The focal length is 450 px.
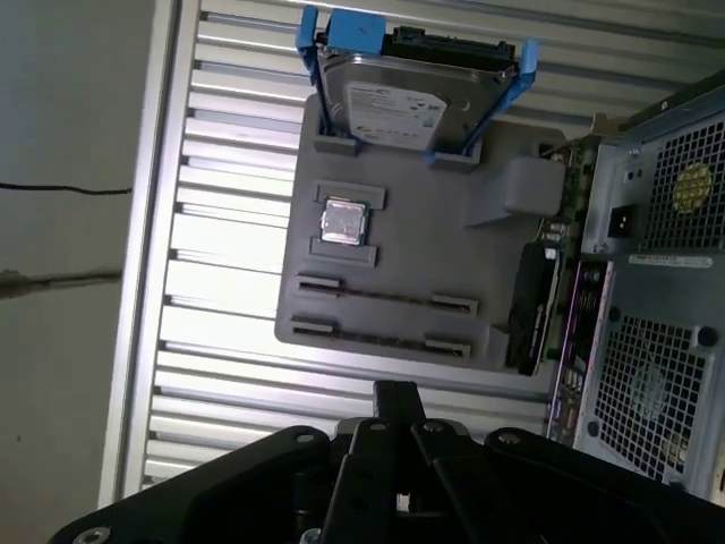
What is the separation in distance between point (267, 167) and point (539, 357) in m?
0.255

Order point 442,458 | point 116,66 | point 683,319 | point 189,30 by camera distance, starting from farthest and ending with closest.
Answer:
point 116,66
point 189,30
point 683,319
point 442,458

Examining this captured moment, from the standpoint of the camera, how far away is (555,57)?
365 mm

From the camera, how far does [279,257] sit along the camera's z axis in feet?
1.224

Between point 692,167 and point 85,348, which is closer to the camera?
point 692,167

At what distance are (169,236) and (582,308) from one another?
13.40 inches

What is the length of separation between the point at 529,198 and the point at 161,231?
291 mm

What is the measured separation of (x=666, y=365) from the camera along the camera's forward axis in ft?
0.816

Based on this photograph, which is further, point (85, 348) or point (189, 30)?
point (85, 348)

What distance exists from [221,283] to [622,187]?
33.0cm

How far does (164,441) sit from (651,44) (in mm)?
529

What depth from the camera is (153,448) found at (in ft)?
1.262

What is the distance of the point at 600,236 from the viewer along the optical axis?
0.361m

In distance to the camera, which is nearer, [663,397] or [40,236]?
[663,397]

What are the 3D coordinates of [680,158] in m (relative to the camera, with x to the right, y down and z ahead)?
(0.206, -0.077, 0.287)

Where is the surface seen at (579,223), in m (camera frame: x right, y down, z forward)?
(0.181, -0.045, 0.372)

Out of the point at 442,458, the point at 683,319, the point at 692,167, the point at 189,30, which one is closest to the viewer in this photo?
the point at 442,458

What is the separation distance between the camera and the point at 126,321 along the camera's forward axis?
1.226 feet

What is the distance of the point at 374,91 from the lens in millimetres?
251

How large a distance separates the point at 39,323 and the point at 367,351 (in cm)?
118.6

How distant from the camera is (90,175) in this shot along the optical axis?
3.843 ft

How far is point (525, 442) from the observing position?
109 mm

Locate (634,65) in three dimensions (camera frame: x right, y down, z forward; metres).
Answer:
(0.224, -0.175, 0.366)
